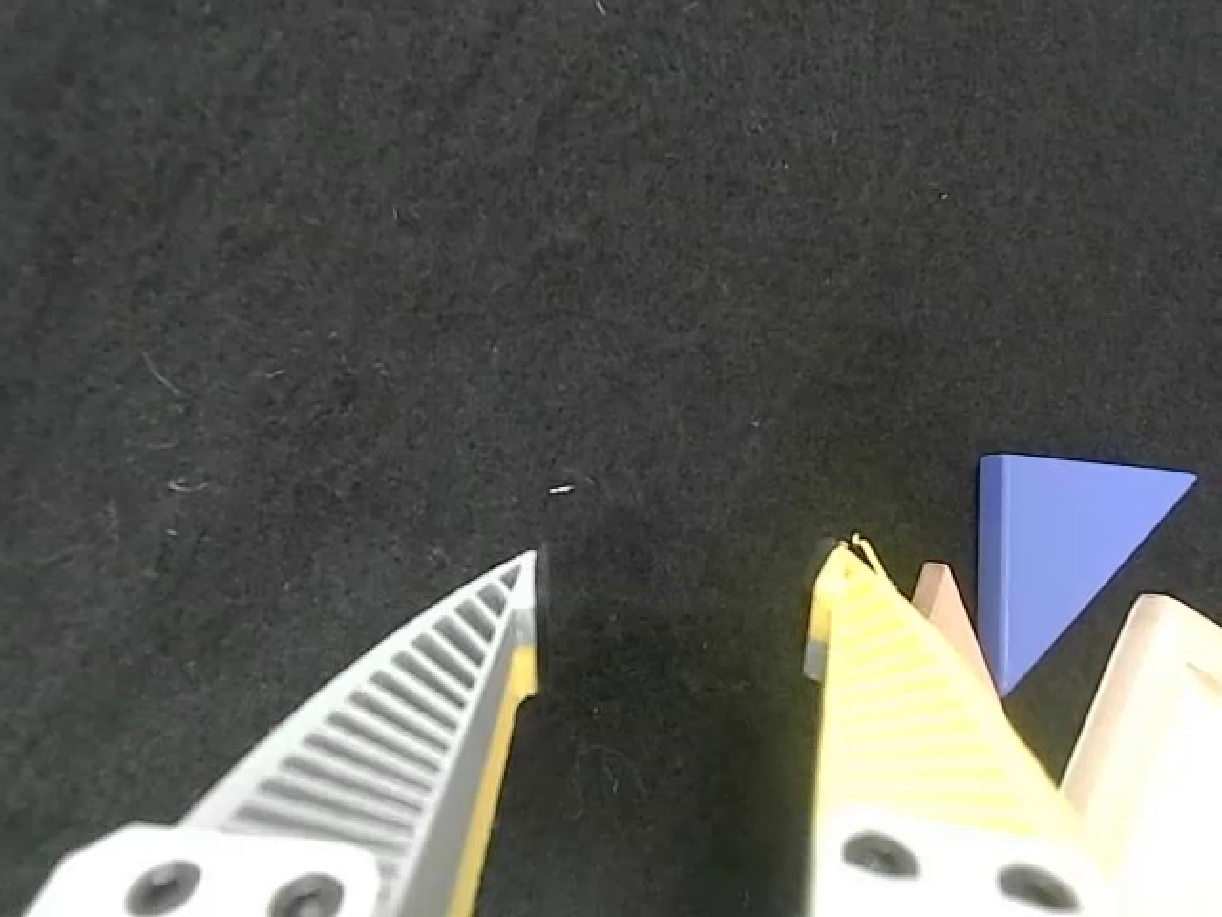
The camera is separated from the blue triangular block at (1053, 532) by 0.172 metres.
